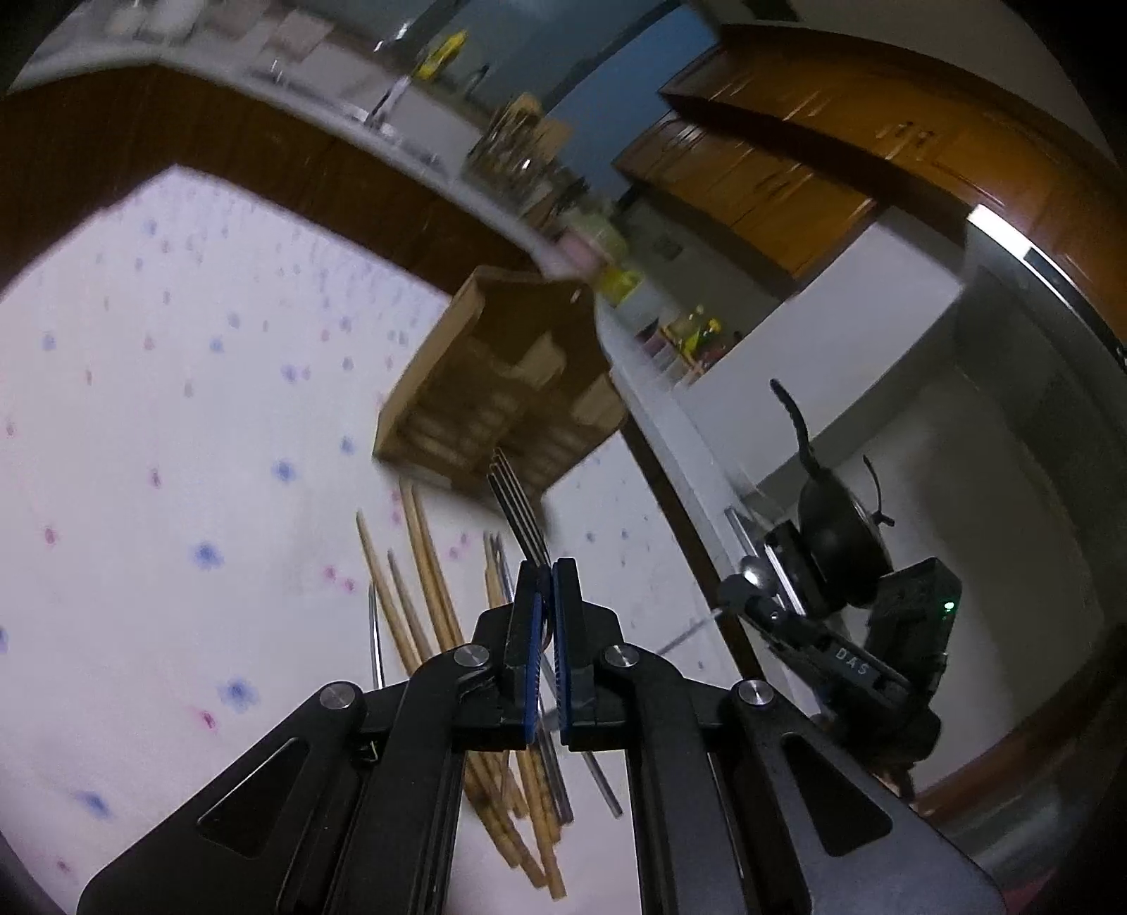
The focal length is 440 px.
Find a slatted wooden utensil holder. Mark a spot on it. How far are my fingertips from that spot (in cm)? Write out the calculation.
Where the fingertips would meet: pixel (541, 575), depth ≈ 13.1 cm
Slatted wooden utensil holder: pixel (456, 395), depth ≈ 28.5 cm
Ahead = object depth − fingertip depth = 28.5 − 13.1 = 15.4 cm
Right of the fingertips ≈ -5.8 cm
Down from the fingertips ≈ -8.0 cm
Total distance = √(ahead² + right² + down²) = √(15.4² + (-5.8)² + (-8.0)²) = 18.3 cm
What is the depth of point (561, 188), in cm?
148.7
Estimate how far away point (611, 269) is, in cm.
151.2
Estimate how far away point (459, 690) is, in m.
0.069
